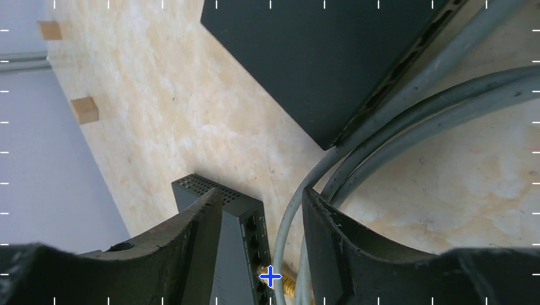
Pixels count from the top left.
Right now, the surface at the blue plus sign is 10cm from the gripper tips.
